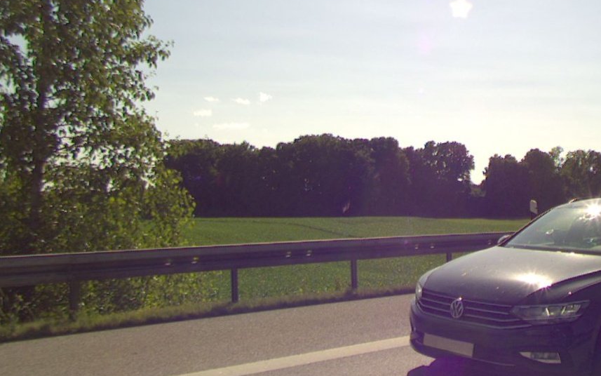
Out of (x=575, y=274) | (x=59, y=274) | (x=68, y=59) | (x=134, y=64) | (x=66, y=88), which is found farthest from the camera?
(x=134, y=64)

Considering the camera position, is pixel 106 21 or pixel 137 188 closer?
pixel 106 21

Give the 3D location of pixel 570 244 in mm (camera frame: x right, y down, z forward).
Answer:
(2410, 490, 5932)

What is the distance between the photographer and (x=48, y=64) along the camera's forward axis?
38.0 feet

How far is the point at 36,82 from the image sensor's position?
11.2 m

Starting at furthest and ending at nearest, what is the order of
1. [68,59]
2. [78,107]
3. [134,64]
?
[134,64] → [68,59] → [78,107]

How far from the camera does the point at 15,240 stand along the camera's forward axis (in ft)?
37.4

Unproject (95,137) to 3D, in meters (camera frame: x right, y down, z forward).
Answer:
(-3.16, -0.76, 11.58)

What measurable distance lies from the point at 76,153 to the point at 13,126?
37.2 inches

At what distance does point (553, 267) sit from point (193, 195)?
7.35 m

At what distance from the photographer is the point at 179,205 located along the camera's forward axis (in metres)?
11.6

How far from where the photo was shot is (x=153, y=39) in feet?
45.8

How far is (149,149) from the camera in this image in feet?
39.5

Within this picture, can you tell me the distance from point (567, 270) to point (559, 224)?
1.66m

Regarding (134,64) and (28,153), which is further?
(134,64)

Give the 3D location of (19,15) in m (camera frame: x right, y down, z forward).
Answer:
(-4.02, -2.42, 10.91)

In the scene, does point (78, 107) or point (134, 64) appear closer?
point (78, 107)

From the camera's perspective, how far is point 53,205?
39.3 ft

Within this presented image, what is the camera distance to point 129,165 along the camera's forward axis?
36.6ft

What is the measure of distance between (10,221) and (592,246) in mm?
8092

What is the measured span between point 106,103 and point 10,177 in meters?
1.85

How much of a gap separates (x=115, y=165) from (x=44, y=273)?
15.9ft

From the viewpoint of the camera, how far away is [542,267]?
5.40 m
